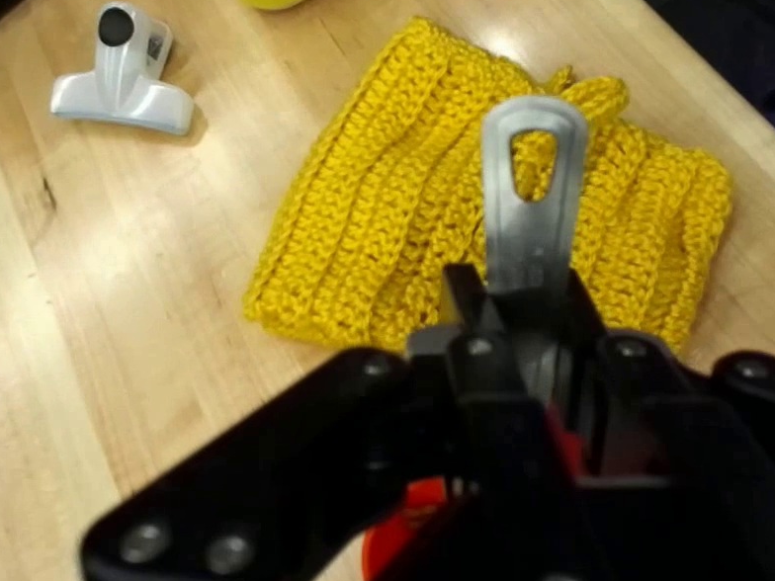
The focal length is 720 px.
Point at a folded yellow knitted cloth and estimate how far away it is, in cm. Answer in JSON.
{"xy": [387, 225], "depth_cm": 32.4}
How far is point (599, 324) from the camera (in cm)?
14.0
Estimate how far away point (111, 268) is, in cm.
39.8
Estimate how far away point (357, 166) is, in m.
0.340
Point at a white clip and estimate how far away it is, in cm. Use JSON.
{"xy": [124, 78], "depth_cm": 40.8}
